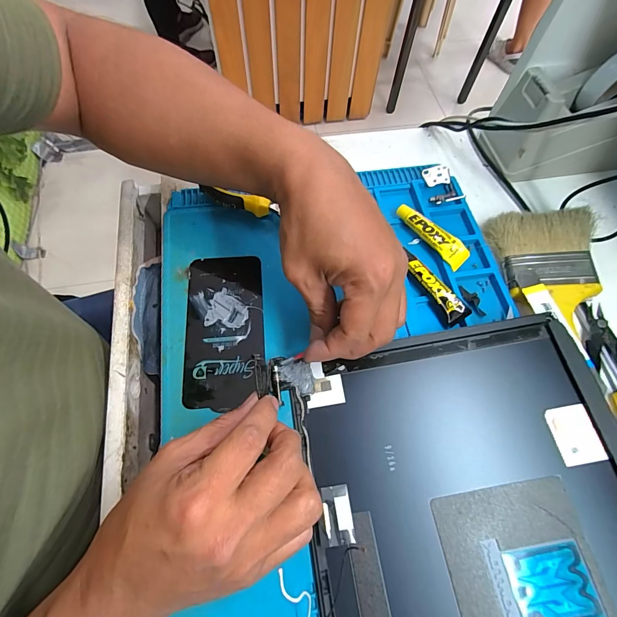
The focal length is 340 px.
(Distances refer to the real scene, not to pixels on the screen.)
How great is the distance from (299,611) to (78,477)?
189 mm

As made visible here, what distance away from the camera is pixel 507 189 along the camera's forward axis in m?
0.392

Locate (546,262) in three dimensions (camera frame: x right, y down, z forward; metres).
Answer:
(0.221, -0.043, 0.321)

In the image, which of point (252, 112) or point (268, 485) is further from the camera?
point (252, 112)

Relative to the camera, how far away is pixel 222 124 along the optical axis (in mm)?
242

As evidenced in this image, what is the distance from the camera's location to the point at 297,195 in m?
0.221

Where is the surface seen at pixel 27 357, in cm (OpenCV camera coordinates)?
(-20.0, 3.5, 24.5)

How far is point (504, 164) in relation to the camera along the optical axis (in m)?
0.385

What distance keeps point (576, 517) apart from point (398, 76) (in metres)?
1.624

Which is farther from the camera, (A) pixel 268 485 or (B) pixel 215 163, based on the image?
(B) pixel 215 163

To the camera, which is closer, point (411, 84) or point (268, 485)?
point (268, 485)

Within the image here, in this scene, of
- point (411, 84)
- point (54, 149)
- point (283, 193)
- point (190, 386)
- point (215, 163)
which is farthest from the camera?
point (411, 84)

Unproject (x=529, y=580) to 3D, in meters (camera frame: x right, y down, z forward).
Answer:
(0.144, 0.177, 0.225)

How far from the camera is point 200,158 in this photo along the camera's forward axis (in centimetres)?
25.9

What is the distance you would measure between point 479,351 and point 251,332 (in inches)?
7.72

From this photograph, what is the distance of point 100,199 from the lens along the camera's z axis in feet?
4.375

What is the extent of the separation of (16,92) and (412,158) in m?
0.375

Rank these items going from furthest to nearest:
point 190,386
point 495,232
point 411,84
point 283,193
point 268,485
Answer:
point 411,84
point 495,232
point 190,386
point 283,193
point 268,485

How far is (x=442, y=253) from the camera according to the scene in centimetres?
33.4

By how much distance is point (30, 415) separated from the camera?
24.1cm

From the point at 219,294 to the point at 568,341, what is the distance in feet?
0.995

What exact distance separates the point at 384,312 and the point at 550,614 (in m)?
0.216

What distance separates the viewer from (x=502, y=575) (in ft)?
0.743
